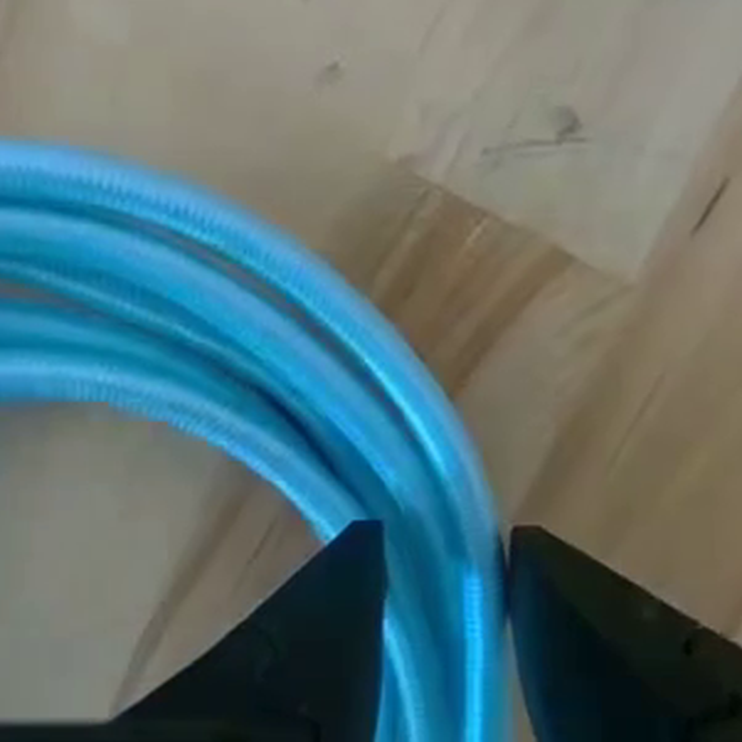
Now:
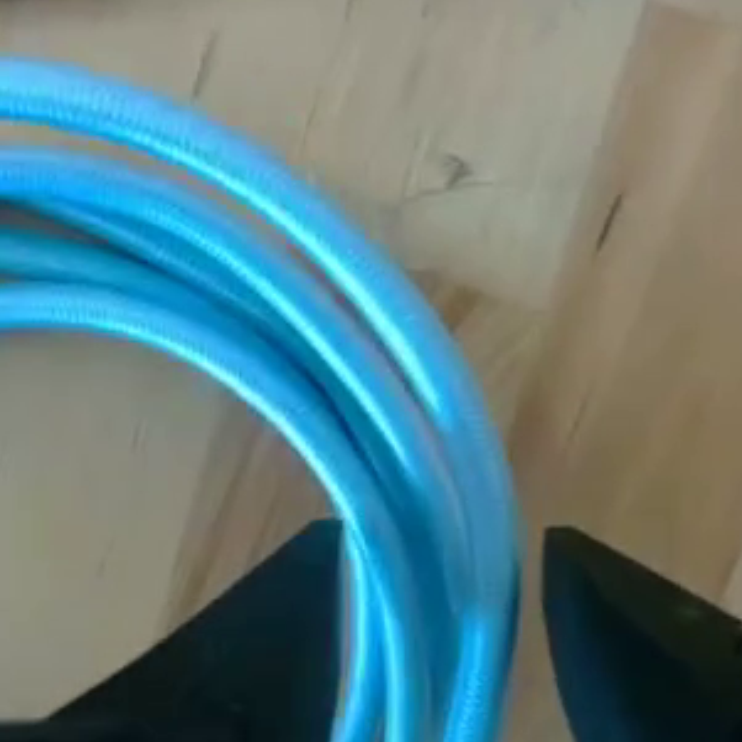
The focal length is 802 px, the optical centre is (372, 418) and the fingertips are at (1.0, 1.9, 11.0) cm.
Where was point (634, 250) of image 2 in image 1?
[731, 237]
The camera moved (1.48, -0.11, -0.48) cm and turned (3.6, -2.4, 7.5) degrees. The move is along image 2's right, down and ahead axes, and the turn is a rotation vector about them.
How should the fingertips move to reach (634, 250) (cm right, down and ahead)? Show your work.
In image 1: (731, 237)
Lens distortion: small
Without the rotation = (731, 237) rotated by (-3.6, 2.4, -7.5) degrees = (743, 239)
Shift in x = 743 - 634 = 109 px
Pixels from centre = 743 - 372 = 371 px
Depth = (focal length * move right - pixels from centre * move ahead) / shift = (802 * 1.48 - 371 * (-0.48)) / 109 = (1186.96 - (-178.08)) / 109 = 1365.04 / 109 = 12.5 cm
Right of the camera = (x - centre x) * depth / focal length = (634 - 372) * 12.5 / 802 = 4.1 cm
Down from the camera = (y - centre y) * depth / focal length = (250 - 418) * 12.5 / 802 = -2.6 cm
Offset = (right, down, depth) - fingertips = (4.1, -2.6, 12.5) - (1.0, 1.9, 11.0) = (3.1, -4.5, 1.5) cm
Between the fingers? no
